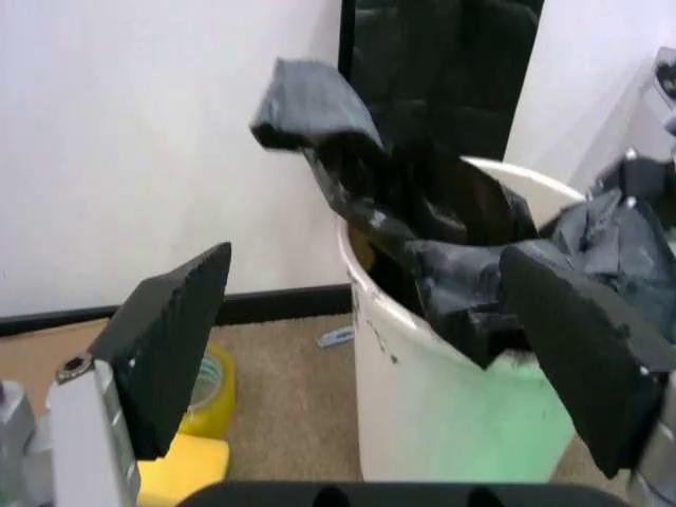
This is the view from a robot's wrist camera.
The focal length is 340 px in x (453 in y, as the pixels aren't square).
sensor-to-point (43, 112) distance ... 43.8 centimeters
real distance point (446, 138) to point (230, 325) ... 46.0 centimeters
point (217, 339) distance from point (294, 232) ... 20.1 centimeters
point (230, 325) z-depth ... 63.9 centimeters
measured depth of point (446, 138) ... 57.7 centimeters
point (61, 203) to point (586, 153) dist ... 95.7 centimeters
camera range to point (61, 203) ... 48.5 centimeters
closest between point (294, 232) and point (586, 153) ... point (294, 232)
